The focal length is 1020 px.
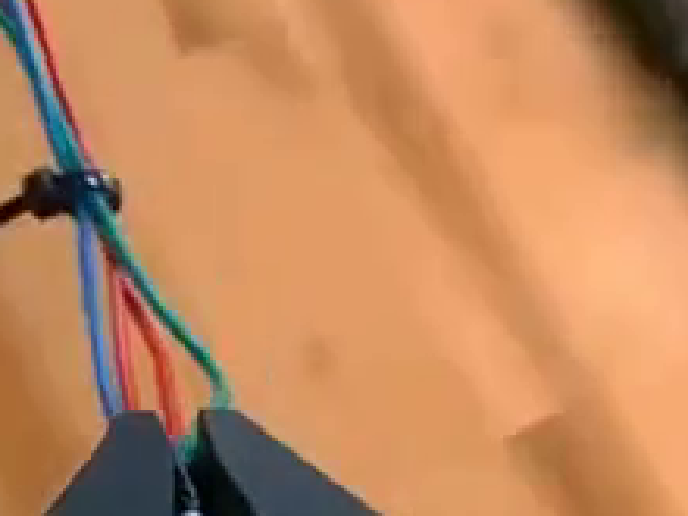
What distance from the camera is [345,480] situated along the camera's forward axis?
374mm

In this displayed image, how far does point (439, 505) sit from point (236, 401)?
82 mm

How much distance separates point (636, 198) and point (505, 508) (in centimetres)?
14.8

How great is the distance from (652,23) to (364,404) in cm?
22.9

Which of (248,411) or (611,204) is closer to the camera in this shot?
(248,411)

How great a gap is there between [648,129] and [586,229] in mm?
61

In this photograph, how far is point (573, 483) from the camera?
0.403 m

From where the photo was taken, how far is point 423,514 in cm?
37.9

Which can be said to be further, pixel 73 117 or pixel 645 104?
pixel 645 104

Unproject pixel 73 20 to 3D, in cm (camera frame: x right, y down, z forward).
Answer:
(-11.1, -9.8, 41.0)

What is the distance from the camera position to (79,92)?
0.398 metres

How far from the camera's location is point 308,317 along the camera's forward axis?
0.393 meters

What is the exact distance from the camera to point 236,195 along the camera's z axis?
403 mm

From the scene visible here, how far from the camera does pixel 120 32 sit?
414mm

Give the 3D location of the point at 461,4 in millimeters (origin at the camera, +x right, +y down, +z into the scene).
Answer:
(48, -110, 472)

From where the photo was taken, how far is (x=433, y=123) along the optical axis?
1.457ft
